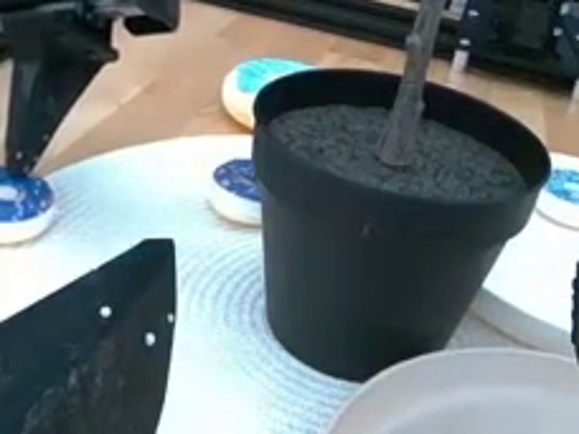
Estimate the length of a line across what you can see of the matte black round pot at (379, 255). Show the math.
Physical size ~ 10.2 cm
Edges: (262, 224), (524, 224)
Apparent size = 524 - 262 = 262 px
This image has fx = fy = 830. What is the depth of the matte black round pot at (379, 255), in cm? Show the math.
Distance = focal length * physical size / apparent size = 830 * 10.2 / 262 = 32.3 cm
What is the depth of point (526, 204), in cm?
30.6
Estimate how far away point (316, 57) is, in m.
0.697
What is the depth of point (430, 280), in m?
0.310
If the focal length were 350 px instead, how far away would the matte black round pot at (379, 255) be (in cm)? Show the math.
Distance = focal length * physical size / apparent size = 350 * 10.2 / 262 = 13.6 cm
